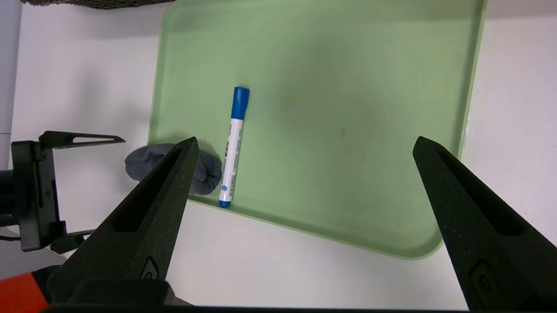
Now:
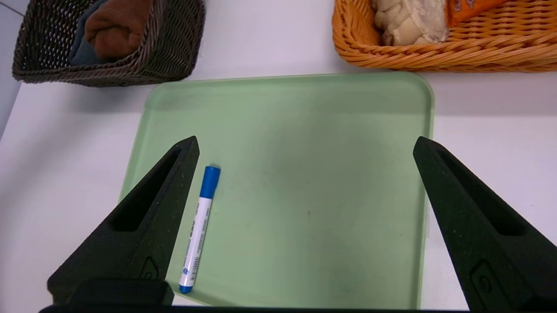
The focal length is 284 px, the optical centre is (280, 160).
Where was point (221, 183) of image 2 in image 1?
[251, 104]
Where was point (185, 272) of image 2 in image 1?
[224, 188]
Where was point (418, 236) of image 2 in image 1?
[454, 148]
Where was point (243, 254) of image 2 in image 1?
[277, 171]
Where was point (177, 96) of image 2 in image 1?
[195, 14]
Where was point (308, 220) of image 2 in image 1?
[342, 137]
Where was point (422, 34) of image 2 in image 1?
out of view
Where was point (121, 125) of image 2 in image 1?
[140, 50]
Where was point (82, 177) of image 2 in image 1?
[109, 105]
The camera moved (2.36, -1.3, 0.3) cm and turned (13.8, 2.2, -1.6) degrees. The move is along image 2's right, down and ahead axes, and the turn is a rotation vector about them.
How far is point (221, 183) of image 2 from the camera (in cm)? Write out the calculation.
Match in image 1: (251, 104)
Lens distortion: small
With the camera's turn undone = (251, 104) rotated by (-13.8, -2.2, 1.6) degrees = (241, 172)
Disparity in x = 241 - 221 = 20 px
Pixels from centre = 241 - 280 = -39 px
Depth = (focal length * move right - pixels from centre * move ahead) / disparity = (284 * 2.36 - (-39) * 0.3) / 20 = (670.24 - (-11.7)) / 20 = 681.94 / 20 = 34.1 cm
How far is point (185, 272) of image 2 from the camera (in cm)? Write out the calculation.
Match in image 1: (224, 188)
Lens distortion: small
With the camera's turn undone = (224, 188) rotated by (-13.8, -2.2, 1.6) degrees = (207, 259)
Disparity in x = 207 - 185 = 22 px
Pixels from centre = 207 - 280 = -73 px
Depth = (focal length * move right - pixels from centre * move ahead) / disparity = (284 * 2.36 - (-73) * 0.3) / 22 = (670.24 - (-21.9)) / 22 = 692.14 / 22 = 31.5 cm
